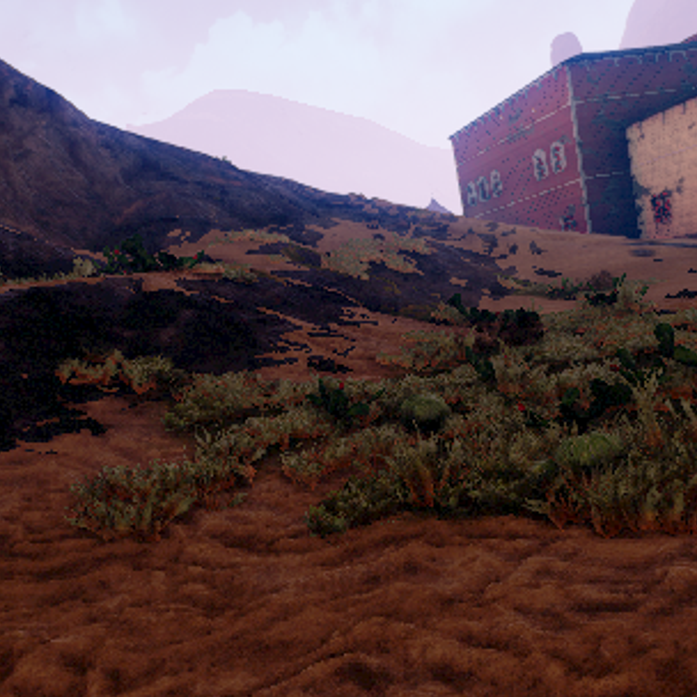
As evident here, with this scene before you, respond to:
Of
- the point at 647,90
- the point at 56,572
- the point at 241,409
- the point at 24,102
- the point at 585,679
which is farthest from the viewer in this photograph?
the point at 647,90

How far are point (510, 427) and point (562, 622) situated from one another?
230 cm

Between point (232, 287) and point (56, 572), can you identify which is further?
point (232, 287)

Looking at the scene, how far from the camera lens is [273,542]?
3448mm

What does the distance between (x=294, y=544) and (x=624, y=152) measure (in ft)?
138

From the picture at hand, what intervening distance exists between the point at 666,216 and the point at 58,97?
31.0 meters

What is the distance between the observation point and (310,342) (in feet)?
30.1

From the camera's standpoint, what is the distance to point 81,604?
299cm

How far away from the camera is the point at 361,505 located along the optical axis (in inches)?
133

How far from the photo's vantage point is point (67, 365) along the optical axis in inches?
261

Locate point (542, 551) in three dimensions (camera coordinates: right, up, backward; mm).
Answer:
(740, -776, -2706)

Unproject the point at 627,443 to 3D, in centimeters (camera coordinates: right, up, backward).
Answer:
(129, -44, -330)

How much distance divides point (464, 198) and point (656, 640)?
55.0 meters

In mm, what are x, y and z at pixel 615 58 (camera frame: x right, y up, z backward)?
(14535, 15533, -40307)

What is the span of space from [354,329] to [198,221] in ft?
35.9

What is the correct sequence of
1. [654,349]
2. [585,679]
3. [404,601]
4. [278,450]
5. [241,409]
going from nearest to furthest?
1. [585,679]
2. [404,601]
3. [278,450]
4. [241,409]
5. [654,349]

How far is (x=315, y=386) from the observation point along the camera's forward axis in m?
6.45

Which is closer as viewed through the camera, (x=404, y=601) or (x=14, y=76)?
(x=404, y=601)

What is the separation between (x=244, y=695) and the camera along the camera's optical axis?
81.4 inches

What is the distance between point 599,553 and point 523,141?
45875 mm

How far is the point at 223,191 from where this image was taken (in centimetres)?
2260

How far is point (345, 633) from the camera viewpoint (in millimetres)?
2321

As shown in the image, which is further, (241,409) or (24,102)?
(24,102)
